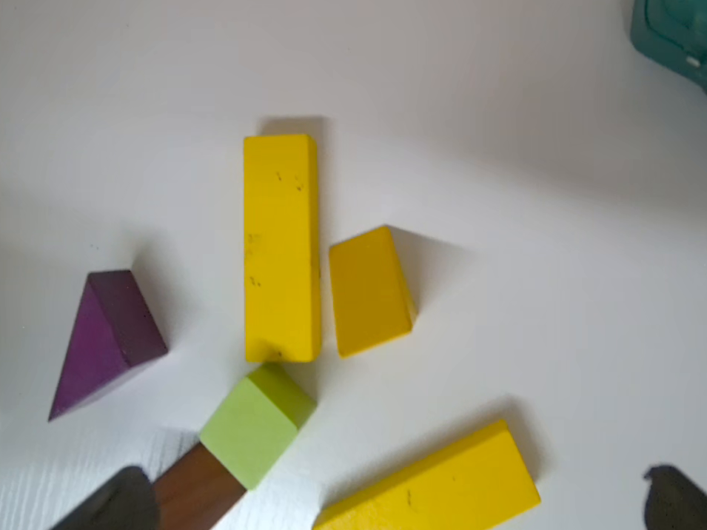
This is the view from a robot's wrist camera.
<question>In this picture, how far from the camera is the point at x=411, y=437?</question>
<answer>22.6 cm</answer>
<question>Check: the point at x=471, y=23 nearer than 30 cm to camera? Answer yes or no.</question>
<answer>yes</answer>
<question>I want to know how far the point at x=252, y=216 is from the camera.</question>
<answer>21.9 cm</answer>
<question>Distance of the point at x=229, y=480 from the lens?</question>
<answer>23.2 cm</answer>
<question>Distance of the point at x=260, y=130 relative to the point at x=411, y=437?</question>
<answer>14.7 cm</answer>
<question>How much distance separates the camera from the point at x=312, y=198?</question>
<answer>22.0 cm</answer>
